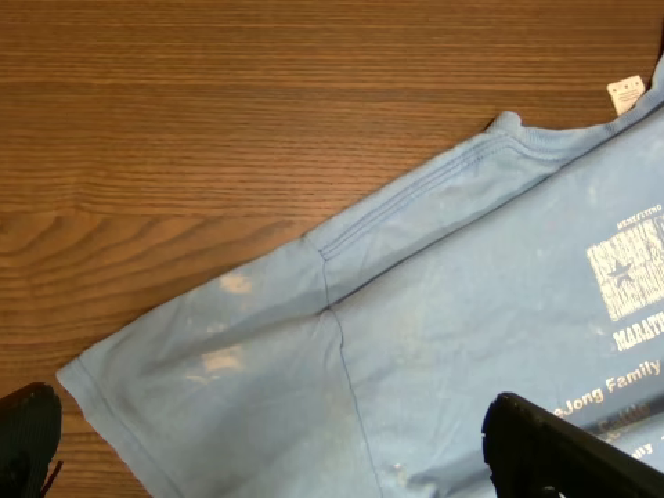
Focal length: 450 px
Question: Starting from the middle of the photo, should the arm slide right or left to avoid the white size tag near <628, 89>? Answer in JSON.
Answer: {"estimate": "left"}

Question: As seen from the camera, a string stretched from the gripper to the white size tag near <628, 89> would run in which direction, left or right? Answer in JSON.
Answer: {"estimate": "right"}

